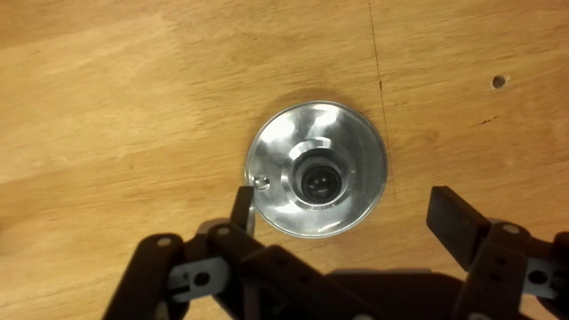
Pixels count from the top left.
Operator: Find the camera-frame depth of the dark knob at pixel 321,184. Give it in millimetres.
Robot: approx. 197 mm
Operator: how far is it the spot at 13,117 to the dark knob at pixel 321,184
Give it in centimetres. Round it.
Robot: approx. 19 cm
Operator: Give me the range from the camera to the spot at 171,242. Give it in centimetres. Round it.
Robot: approx. 10 cm
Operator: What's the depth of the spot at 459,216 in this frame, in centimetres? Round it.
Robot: approx. 13 cm
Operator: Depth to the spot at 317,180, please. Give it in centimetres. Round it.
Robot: approx. 20 cm
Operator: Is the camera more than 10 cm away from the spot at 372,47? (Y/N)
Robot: Y
